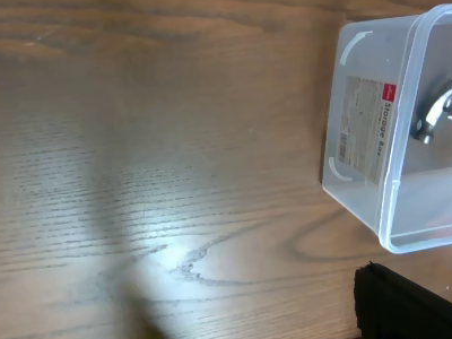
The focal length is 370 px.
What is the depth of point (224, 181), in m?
0.345
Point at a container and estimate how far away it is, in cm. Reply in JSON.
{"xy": [442, 192], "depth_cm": 42.2}
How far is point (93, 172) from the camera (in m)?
0.311
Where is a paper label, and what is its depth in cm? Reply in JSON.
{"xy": [367, 113], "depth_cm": 29.0}
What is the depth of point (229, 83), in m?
0.316
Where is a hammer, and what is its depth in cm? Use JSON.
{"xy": [440, 105], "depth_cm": 37.4}
